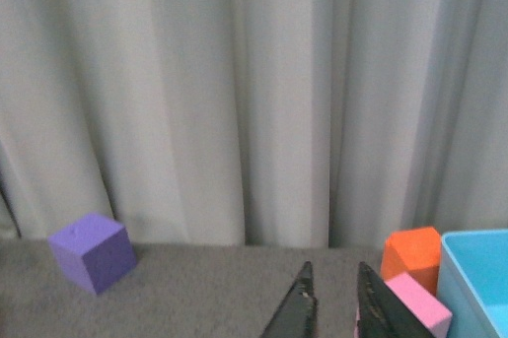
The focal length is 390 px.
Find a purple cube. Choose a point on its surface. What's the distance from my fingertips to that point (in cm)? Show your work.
Where the fingertips would meet: at (325, 272), depth ≈ 10.0 cm
Purple cube: at (93, 252), depth ≈ 43.9 cm
Forward = object depth - fingertip depth = 43.9 - 10.0 = 33.9 cm
Right of the fingertips ≈ -23.4 cm
Down from the fingertips ≈ 5.5 cm
Total distance = √(forward² + right² + down²) = √(33.9² + (-23.4)² + 5.5²) = 41.6 cm
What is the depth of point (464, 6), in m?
0.408
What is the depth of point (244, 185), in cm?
51.1
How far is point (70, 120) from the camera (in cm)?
44.5
